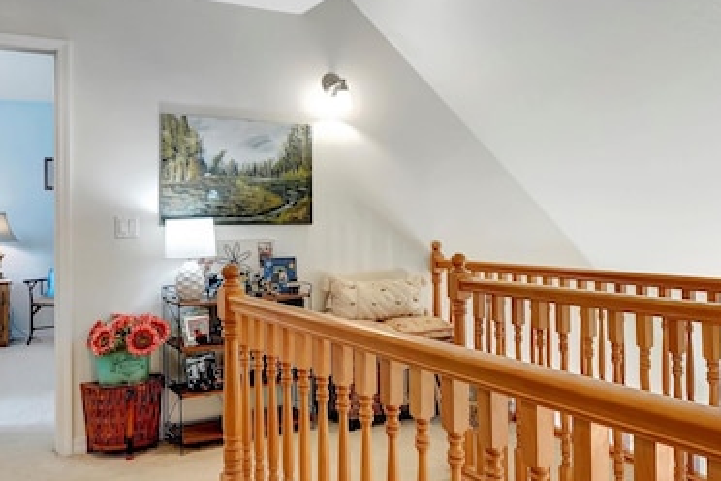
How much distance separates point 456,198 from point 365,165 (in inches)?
24.4

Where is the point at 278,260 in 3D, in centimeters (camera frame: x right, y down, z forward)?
(-47, 11, 381)

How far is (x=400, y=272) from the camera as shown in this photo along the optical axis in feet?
14.1

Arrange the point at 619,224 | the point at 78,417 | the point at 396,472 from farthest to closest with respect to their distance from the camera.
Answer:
the point at 619,224 > the point at 78,417 > the point at 396,472

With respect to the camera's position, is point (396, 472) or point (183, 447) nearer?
point (396, 472)

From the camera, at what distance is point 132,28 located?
337 centimetres

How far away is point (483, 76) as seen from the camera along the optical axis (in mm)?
3471

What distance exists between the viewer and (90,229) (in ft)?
10.9

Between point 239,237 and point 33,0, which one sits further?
point 239,237

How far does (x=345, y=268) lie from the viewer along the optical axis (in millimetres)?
4100

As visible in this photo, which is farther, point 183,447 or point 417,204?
point 417,204

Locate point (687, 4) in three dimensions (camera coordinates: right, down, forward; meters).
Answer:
(1.22, -0.88, 2.46)

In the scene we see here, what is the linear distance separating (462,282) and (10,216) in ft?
17.8

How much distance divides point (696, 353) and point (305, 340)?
8.56 ft

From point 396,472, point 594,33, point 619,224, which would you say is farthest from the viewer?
point 619,224

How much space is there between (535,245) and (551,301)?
199cm

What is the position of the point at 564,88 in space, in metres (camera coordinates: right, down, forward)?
(0.99, -0.74, 3.21)

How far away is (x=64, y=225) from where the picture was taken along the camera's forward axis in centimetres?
326

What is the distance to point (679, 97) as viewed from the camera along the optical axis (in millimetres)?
2875

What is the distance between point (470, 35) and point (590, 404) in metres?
2.59

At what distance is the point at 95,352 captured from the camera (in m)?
3.22

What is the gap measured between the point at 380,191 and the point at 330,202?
35 cm

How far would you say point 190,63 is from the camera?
3.53 m
